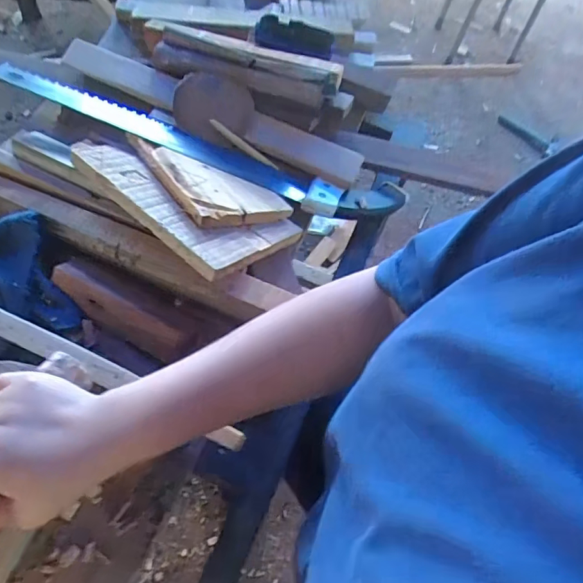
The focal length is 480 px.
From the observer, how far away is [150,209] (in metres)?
0.466

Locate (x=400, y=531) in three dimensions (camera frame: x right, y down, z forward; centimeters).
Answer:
(4.3, 9.5, 19.4)

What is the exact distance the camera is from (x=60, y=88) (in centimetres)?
54.8

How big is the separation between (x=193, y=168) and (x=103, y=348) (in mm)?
219

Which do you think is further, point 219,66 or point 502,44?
point 502,44

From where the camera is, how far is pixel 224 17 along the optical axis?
2.499ft

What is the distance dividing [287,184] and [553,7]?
246.6cm

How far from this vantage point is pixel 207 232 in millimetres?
467

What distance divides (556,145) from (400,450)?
2.037 metres

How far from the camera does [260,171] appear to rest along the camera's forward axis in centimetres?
58.2

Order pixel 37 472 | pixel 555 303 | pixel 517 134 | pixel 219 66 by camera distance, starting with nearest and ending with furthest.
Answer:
pixel 555 303 < pixel 37 472 < pixel 219 66 < pixel 517 134

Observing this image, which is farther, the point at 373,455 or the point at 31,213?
the point at 31,213

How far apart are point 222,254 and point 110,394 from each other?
16.7 centimetres

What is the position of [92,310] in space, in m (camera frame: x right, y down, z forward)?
(-0.202, 0.019, 0.476)

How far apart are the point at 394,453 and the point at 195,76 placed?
1.764ft

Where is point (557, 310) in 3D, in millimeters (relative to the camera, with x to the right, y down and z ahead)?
(109, 7, 201)

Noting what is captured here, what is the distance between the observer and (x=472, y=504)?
0.175m

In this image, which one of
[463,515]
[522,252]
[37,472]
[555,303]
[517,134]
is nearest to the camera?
[463,515]

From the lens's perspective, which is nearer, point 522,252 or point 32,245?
point 522,252

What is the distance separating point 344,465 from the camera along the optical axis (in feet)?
0.878

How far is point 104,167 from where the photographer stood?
19.51 inches

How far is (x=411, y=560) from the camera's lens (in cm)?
18.2

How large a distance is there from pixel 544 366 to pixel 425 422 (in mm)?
53
